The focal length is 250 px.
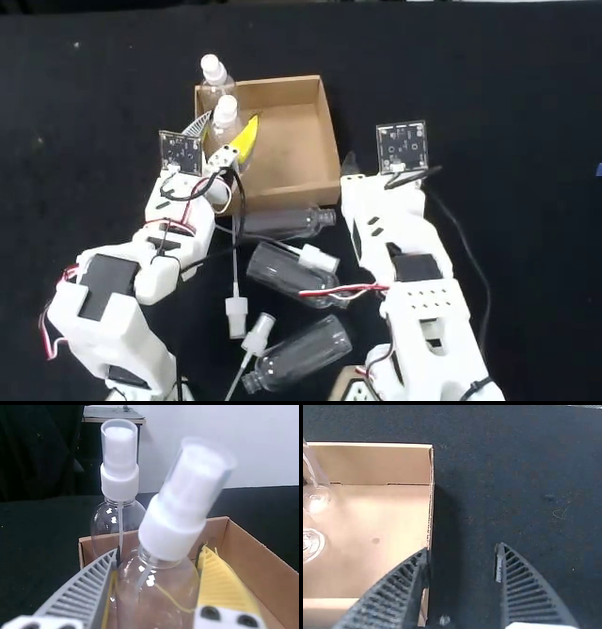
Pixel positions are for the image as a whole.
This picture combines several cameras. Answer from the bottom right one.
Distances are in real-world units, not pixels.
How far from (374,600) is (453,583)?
11.3 cm

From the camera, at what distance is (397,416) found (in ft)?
1.094

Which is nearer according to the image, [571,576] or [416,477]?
[571,576]

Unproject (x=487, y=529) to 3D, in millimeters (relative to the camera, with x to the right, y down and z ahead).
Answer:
(32, 11, 232)

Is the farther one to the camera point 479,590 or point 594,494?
point 594,494

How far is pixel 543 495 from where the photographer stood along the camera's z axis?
255 millimetres

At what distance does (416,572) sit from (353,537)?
0.135 metres

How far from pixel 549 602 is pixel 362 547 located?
0.563 ft

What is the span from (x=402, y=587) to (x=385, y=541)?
128mm

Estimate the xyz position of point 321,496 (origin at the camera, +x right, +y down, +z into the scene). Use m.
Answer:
(-0.119, -0.019, 0.235)

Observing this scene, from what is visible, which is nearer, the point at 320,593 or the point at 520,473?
the point at 320,593

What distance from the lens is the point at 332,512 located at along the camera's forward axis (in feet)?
0.797

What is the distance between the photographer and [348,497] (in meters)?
0.253

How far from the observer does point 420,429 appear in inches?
12.53

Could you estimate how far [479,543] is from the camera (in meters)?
0.223

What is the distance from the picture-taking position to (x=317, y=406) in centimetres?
34.8

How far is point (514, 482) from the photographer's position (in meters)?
0.266

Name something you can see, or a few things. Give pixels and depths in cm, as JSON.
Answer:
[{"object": "desk", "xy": [548, 474], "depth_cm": 27.2}]
